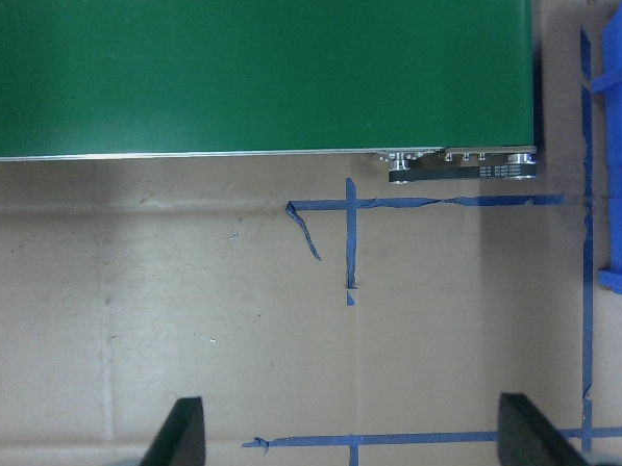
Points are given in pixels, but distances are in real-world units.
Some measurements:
Q: dist pixel <382, 150> to pixel <8, 67>?
A: about 0.326m
Q: How far off is pixel <8, 67> from whoever took this picture?
A: about 0.411m
Q: Given pixel <456, 413> and pixel <382, 150>, return the one farther from the camera.
A: pixel <456, 413>
